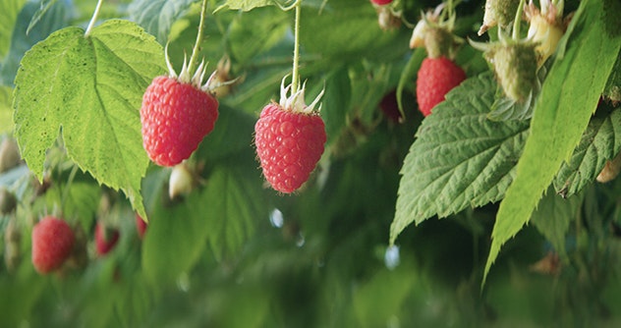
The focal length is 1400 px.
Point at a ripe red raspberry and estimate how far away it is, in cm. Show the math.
Pixel: (175, 119)
Edges: (161, 165), (186, 83)
Size in pixels = sqrt((186 - 161)**2 + (165 - 83)**2) = 86 px
Actual size ~ 2.6 cm
Distance from the camera = focal length * actual size / size in pixels = 1400 * 2.6 / 86 = 42.3 cm
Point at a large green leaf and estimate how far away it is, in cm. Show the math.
Pixel: (88, 102)
Edges: (92, 29), (100, 183)
Size in pixels = sqrt((100 - 92)**2 + (183 - 29)**2) = 154 px
Actual size ~ 4.7 cm
Distance from the camera = focal length * actual size / size in pixels = 1400 * 4.7 / 154 = 42.7 cm
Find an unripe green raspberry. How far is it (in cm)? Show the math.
Pixel: (515, 68)
Edges: (508, 43), (524, 100)
Size in pixels = sqrt((524 - 508)**2 + (100 - 43)**2) = 59 px
Actual size ~ 1.6 cm
Distance from the camera = focal length * actual size / size in pixels = 1400 * 1.6 / 59 = 38.0 cm
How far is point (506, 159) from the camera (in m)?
0.433
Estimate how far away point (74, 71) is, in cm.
42.9
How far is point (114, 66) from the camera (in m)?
0.432
